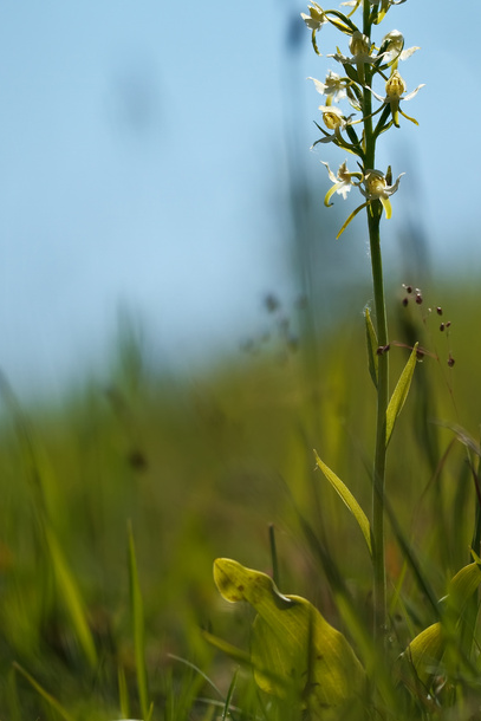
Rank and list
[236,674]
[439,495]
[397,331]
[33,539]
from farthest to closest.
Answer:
[33,539], [397,331], [439,495], [236,674]

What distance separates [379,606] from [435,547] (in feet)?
2.69

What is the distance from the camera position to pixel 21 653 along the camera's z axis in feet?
8.61

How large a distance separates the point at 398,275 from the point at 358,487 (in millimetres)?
1439

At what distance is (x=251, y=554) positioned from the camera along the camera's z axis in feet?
12.2

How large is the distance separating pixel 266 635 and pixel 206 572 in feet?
4.30

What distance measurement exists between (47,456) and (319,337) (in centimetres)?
153

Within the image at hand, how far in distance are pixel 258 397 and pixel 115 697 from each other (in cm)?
297

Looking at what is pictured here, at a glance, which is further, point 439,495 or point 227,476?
point 227,476

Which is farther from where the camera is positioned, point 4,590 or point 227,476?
point 227,476

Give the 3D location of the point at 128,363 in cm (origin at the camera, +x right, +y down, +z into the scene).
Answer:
(-43, 1, 387)

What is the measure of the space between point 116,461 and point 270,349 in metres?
0.76

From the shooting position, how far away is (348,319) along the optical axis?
4.92 m

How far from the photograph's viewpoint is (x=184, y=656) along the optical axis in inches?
119

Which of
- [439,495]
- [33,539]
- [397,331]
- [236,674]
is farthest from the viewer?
[33,539]

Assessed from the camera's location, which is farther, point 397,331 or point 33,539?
point 33,539

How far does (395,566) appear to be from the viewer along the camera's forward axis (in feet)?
9.67

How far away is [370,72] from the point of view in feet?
6.93

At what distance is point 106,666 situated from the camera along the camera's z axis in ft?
8.99

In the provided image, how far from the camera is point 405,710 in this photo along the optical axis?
1892 millimetres

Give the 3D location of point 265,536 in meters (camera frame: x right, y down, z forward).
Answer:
(0.09, 0.61, 3.60)

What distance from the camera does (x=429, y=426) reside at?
106 inches

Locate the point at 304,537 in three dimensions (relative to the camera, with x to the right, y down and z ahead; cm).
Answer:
(18, 50, 292)
